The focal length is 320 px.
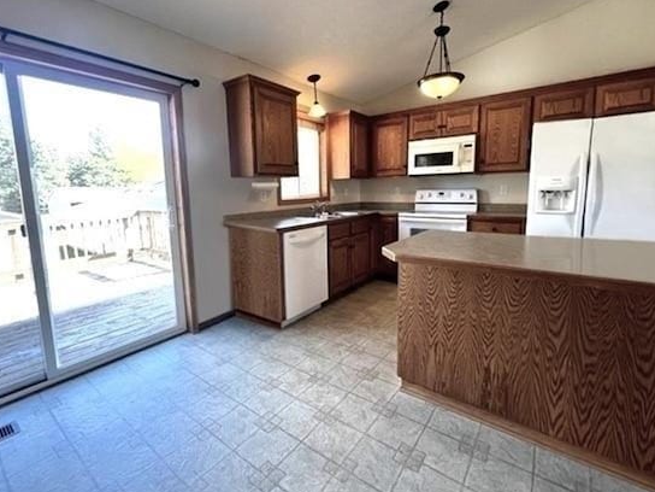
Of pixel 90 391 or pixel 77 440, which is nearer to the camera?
pixel 77 440

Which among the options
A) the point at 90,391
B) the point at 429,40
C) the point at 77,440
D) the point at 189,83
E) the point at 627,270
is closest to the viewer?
the point at 627,270

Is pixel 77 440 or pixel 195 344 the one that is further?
pixel 195 344

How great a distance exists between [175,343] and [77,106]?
1949 millimetres

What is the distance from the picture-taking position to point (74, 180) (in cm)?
219

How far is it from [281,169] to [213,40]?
1243 mm

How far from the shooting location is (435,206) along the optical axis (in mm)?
4284

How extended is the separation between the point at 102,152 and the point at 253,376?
198 centimetres

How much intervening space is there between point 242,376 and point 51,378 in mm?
1275

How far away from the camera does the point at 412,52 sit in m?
3.54

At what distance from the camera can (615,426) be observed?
4.90 feet

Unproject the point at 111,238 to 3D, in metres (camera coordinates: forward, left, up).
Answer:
(2.59, 1.77, 0.07)

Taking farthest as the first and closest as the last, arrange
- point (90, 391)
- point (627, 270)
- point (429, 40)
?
point (429, 40) → point (90, 391) → point (627, 270)

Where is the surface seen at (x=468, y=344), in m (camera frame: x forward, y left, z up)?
(1.81, -0.77, -0.53)

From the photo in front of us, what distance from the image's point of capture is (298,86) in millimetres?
3738

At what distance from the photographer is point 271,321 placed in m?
3.05

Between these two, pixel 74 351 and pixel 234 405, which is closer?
pixel 234 405

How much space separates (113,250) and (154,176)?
71cm

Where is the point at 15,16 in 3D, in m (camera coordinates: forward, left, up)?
(1.73, 1.80, 1.32)

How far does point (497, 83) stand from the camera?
385cm

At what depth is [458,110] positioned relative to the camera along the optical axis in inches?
150

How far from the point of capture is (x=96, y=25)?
80.9 inches

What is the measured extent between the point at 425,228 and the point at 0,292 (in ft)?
12.6
